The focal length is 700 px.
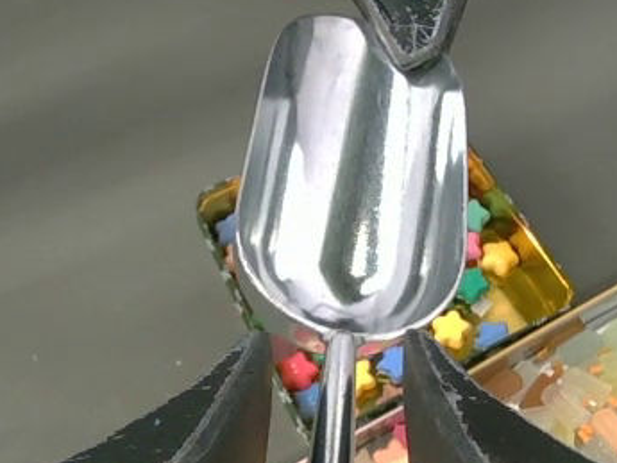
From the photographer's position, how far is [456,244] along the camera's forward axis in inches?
6.83

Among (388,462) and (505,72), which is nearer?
(388,462)

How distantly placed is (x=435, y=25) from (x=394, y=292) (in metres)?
0.094

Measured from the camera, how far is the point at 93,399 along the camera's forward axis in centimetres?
43.4

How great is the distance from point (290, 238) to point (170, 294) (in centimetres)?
31.4

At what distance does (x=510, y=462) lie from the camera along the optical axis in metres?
0.080

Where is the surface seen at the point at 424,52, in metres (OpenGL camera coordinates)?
(0.035, 0.054, -0.211)

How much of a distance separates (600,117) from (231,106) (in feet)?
0.884

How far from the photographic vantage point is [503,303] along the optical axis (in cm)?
42.0

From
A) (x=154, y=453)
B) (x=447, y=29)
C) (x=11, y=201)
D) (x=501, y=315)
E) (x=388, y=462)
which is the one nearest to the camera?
(x=154, y=453)

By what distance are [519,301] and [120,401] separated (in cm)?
25.1

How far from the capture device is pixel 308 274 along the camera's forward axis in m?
0.160

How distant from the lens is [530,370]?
398 mm

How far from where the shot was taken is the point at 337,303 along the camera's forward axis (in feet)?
0.519

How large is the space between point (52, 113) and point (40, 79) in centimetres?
3.8

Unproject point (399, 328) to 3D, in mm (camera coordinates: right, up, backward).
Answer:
(21, -22, -158)

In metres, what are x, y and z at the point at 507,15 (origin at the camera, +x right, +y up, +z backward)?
(0.157, 0.171, -0.547)

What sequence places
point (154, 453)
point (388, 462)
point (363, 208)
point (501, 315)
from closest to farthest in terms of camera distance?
point (154, 453)
point (363, 208)
point (388, 462)
point (501, 315)

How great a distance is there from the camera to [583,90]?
1.660 ft

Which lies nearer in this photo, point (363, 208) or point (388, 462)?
point (363, 208)

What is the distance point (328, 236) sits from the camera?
16.6cm

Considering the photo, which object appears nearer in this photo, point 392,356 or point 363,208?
point 363,208

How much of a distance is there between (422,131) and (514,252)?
25.9 centimetres
